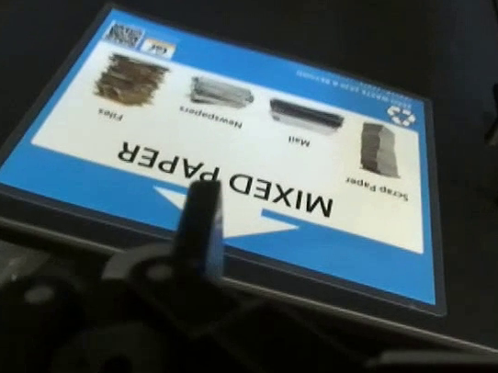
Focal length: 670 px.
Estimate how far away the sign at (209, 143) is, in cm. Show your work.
True span ≈ 28.8 cm
Edges: (48, 97), (436, 209)
Apparent span = √((436 - 48)² + (209 - 97)²) = 404 px
Depth = focal length · true span / apparent span = 670 · 28.8 / 404 = 47.8 cm
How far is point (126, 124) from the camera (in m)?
0.472
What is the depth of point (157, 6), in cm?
60.9
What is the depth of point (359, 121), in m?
0.548
